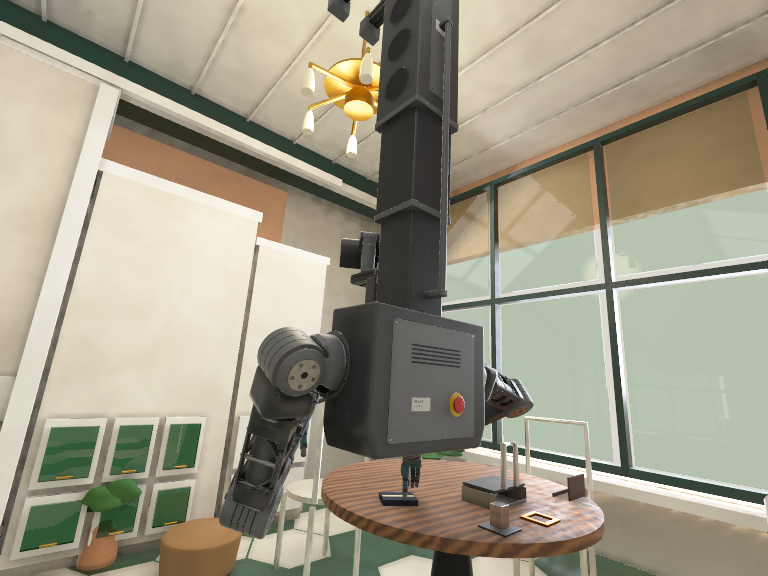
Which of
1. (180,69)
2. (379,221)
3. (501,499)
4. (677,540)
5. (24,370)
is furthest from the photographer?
(180,69)

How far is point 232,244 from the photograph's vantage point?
2945 mm

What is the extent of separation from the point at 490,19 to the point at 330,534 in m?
3.75

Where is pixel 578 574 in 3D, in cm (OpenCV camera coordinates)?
(124.9, 184.0, 238.7)

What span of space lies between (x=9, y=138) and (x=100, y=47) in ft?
3.66

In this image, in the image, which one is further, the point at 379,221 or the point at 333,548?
the point at 333,548

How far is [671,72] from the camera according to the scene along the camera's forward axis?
272.0 cm

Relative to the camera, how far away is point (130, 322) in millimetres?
2430

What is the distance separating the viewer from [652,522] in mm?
2521

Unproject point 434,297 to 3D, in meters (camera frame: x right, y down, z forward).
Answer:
(0.106, 0.020, 0.781)

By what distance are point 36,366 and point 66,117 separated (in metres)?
1.55

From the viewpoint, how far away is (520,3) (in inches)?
90.43

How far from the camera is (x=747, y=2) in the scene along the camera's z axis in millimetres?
2212

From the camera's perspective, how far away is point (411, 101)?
33.49 inches

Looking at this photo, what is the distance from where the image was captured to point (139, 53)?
2.83m

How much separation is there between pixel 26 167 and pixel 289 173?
2.14 m

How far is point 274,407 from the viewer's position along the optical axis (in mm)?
624

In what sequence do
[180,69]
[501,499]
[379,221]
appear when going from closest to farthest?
1. [379,221]
2. [501,499]
3. [180,69]

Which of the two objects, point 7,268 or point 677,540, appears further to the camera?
point 677,540

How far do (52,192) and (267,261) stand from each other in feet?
4.58

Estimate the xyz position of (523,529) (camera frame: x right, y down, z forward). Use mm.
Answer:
(408, 706, 1087)

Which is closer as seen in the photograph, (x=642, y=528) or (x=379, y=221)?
(x=379, y=221)

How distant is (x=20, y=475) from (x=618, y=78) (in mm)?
4647
